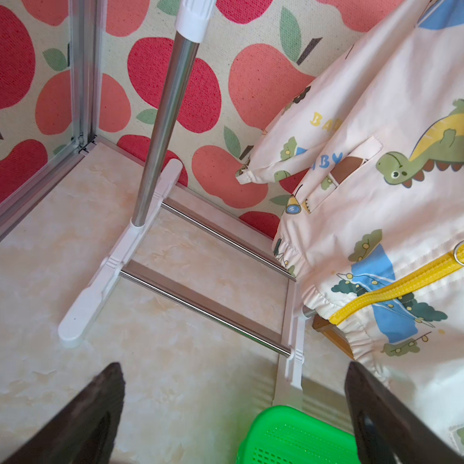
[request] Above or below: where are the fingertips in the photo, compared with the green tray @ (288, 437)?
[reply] Above.
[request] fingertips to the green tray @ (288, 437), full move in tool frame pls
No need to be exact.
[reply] Right 0.08m / down 0.35m / forward 0.15m.
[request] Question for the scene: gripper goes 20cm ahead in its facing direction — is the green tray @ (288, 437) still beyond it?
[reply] No.
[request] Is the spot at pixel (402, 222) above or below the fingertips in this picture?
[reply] Above.
